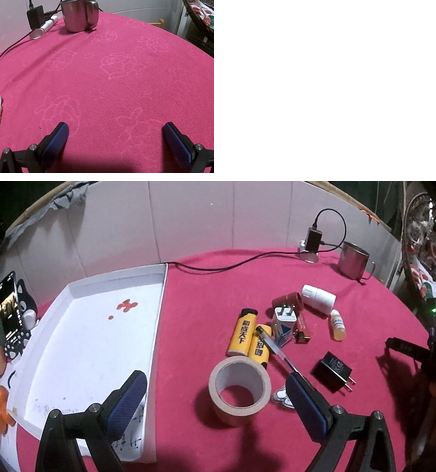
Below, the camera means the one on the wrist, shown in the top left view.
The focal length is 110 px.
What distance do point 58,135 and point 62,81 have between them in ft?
0.292

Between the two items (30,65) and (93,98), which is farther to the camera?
(30,65)

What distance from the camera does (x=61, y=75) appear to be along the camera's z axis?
164 mm

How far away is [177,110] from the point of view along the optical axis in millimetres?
117

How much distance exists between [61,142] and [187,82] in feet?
0.601

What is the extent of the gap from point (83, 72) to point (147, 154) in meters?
0.136

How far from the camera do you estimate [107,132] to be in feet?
0.359

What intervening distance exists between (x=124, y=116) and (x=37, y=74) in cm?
15.9

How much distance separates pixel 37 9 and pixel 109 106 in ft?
1.056

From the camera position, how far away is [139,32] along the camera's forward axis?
0.239m

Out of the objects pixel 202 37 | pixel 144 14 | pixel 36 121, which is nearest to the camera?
pixel 36 121

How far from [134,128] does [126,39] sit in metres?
0.179

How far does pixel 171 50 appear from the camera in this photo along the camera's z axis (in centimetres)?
19.0

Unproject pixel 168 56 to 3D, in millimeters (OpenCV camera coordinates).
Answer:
(112, -58, 181)

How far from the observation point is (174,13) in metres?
1.085

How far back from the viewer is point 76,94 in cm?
14.2

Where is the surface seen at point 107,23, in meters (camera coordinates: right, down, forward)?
(-0.001, -0.174, 0.278)

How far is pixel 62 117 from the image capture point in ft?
0.402

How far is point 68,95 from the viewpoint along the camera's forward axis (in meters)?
0.142

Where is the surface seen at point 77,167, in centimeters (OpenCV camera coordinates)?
(-3.1, 7.9, 8.8)

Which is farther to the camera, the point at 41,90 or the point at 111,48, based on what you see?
the point at 111,48

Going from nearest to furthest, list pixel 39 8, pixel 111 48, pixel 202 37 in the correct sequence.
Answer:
pixel 111 48 < pixel 39 8 < pixel 202 37

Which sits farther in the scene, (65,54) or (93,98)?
(65,54)
